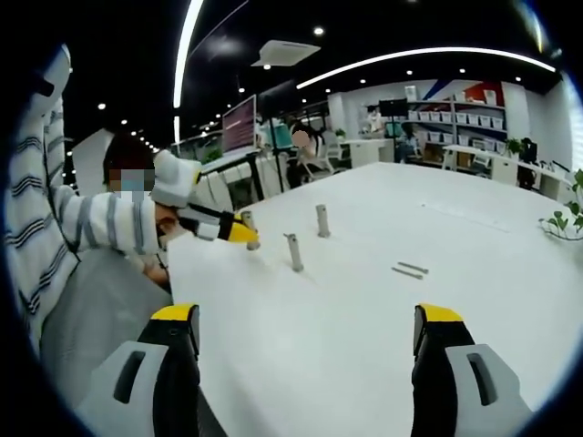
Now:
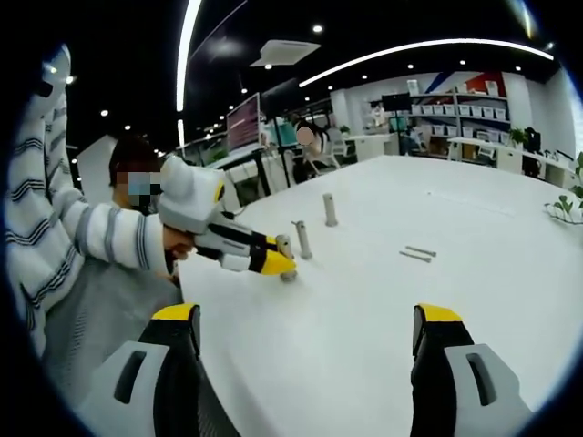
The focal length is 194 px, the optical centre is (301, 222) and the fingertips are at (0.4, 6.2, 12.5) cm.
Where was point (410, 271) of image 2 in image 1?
[402, 288]
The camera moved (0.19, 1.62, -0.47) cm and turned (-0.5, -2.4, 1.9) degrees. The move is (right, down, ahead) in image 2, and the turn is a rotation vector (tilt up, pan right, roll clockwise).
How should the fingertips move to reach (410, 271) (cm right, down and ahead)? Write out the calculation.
Same point in image 1: (402, 288)
Lens distortion: too large to triangulate
Depth ≈ 22.7 cm
Right of the camera ≈ 14.9 cm
Down from the camera ≈ 6.6 cm
Offset = (right, down, depth) - fingertips = (14.9, 6.6, 22.7) - (0.4, 6.2, 12.5) = (14.5, 0.4, 10.2) cm
Would the fingertips close on that exact spot? no
